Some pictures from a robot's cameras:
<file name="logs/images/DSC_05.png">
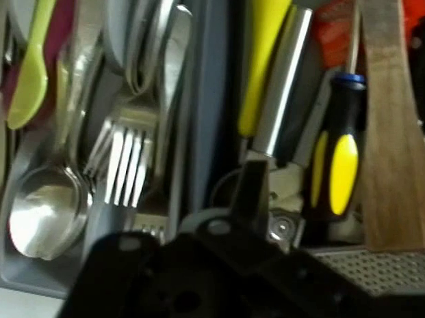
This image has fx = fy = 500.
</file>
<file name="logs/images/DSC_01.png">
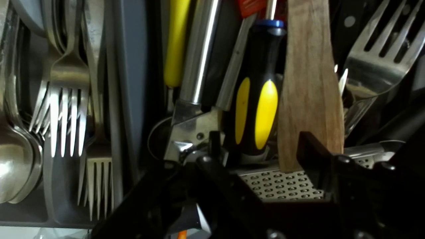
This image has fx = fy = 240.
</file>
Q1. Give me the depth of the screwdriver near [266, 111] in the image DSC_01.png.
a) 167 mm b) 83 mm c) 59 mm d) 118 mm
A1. a

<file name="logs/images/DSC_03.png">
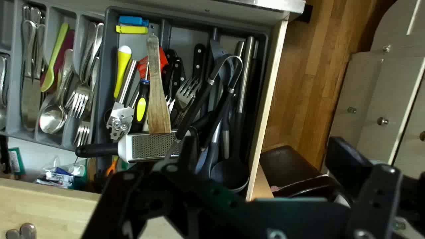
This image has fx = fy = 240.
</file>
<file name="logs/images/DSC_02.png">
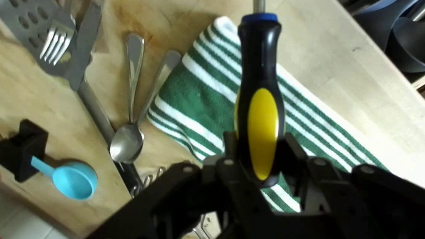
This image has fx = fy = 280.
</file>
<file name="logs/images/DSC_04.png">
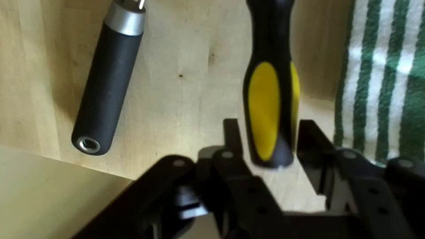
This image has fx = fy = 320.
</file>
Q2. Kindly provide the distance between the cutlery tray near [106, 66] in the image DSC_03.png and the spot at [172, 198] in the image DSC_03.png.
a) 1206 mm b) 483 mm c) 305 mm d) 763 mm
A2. b

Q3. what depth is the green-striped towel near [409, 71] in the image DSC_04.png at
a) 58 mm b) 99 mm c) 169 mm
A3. c

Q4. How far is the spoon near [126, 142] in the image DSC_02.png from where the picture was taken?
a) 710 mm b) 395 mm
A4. b

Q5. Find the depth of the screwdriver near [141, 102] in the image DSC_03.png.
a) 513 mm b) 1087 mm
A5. a

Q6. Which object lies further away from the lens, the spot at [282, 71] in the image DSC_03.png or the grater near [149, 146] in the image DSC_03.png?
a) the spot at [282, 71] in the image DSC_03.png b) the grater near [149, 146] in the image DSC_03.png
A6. a

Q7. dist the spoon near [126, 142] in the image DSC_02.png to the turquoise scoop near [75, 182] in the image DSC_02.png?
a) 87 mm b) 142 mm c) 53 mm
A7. b

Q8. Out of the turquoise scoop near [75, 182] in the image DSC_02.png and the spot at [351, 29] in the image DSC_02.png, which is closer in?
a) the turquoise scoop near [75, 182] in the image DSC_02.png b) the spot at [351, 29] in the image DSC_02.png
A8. b

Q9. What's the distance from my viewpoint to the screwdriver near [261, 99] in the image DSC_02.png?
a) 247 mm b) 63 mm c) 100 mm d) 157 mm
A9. d

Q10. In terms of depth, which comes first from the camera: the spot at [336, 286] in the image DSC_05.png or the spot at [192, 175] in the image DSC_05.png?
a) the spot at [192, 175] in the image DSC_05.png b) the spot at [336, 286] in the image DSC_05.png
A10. b

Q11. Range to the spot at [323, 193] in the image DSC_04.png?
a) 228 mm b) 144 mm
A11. b

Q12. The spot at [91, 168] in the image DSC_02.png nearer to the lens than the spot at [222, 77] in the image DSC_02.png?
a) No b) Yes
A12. a

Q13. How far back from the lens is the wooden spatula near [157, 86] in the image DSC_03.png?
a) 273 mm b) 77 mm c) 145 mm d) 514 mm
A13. d

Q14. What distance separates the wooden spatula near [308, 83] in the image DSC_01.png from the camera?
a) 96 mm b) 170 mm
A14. b

